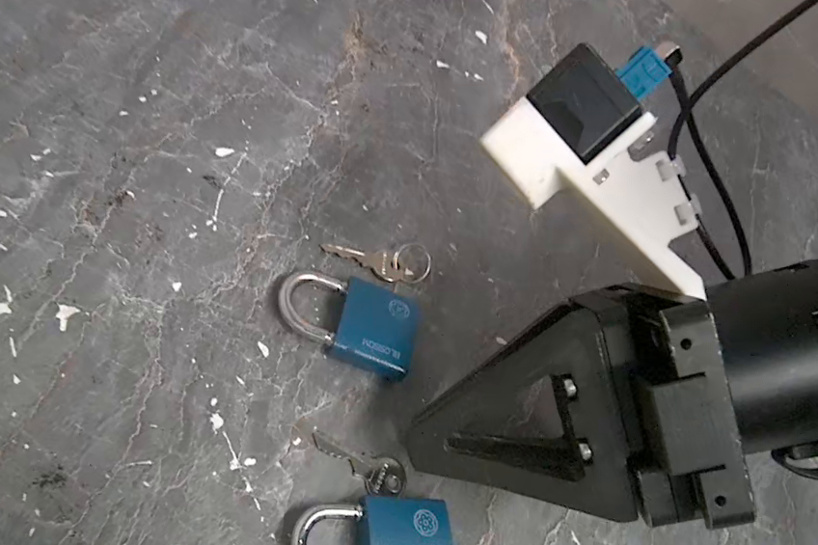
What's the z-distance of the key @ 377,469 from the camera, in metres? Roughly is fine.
About 0.27 metres.

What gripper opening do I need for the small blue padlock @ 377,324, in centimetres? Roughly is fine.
About 4 centimetres.

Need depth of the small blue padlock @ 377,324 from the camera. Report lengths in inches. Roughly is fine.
About 11 inches.

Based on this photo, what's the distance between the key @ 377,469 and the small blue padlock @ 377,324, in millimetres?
About 58 millimetres.

